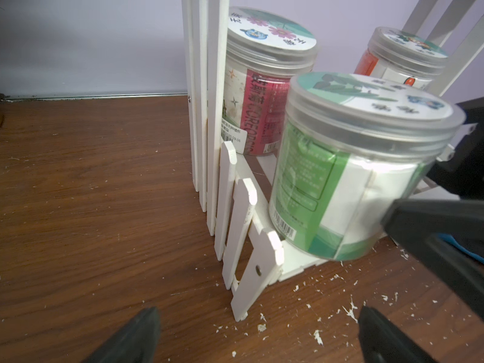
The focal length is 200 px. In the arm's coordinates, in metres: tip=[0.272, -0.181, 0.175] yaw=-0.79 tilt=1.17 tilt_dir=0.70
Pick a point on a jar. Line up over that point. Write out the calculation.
Jar: at (354, 164)
Spot straight below the gripper: (224, 349)
Gap right in the picture ≈ 0.035 m
Gap up in the picture ≈ 0.044 m
Picture right, in the arm's axes = (cos(yaw), sin(yaw)) = (cos(-0.79), sin(-0.79)) = (0.704, -0.710)
Picture up, in the arm's axes = (-sin(yaw), cos(yaw)) = (0.710, 0.704)
Move = gap right * picture right + gap up * picture up = 0.035 * (0.704, -0.710) + 0.044 * (0.710, 0.704) = (0.056, 0.006) m
Target = tip + move = (0.272, -0.181) + (0.056, 0.006) = (0.328, -0.175) m
Distance to move = sqrt(0.056^2 + 0.006^2) = 0.056 m
Lined up to begin with (within 0.02 m)? 0.056 >= 0.02, so no
